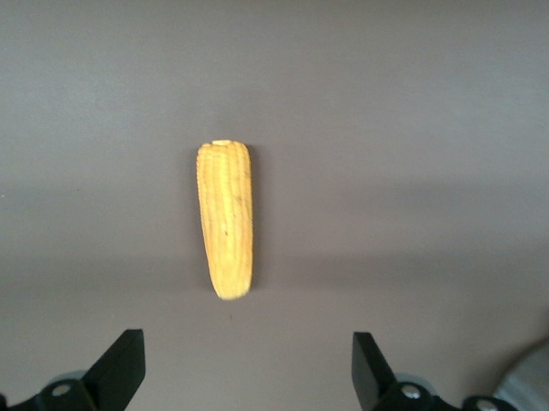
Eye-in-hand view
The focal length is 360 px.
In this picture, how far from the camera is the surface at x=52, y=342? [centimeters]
40.4 centimeters
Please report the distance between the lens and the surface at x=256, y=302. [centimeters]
39.1 centimeters
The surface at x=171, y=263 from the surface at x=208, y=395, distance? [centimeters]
16.8 centimeters
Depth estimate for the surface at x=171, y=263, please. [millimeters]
384 millimeters
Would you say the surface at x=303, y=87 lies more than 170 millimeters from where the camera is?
Yes
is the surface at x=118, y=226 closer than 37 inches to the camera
Yes
